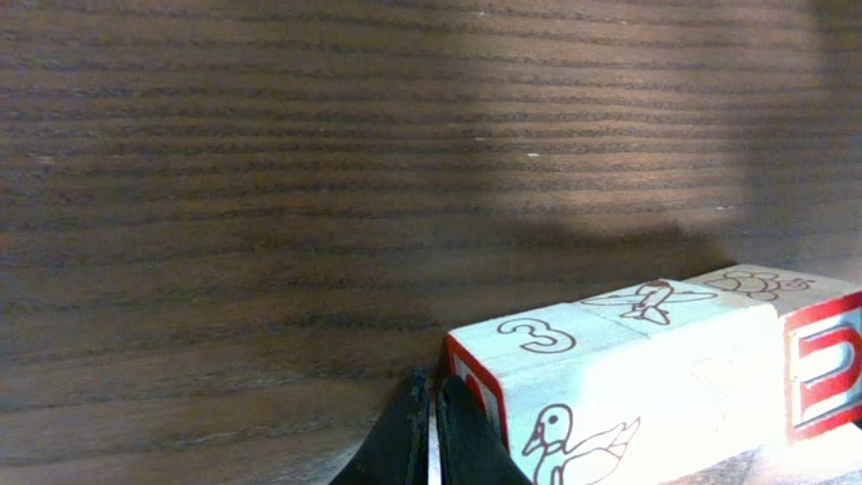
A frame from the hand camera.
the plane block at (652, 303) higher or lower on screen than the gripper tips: higher
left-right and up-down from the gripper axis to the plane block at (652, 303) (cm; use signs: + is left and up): (-5.0, +1.6)
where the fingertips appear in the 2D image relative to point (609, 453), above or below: above
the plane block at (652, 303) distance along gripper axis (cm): 1.2
